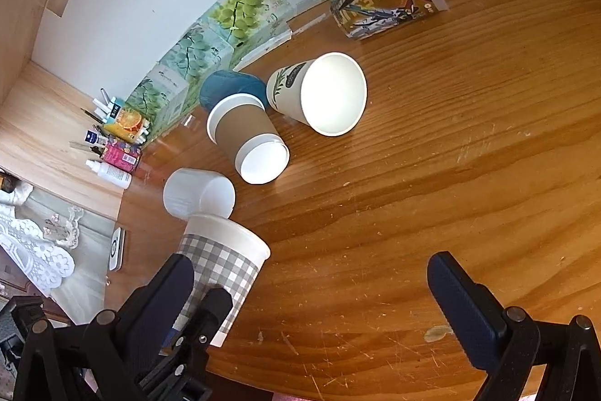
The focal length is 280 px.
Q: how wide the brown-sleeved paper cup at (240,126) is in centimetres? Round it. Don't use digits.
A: five centimetres
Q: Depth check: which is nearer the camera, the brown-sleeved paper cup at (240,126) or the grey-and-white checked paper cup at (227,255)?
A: the grey-and-white checked paper cup
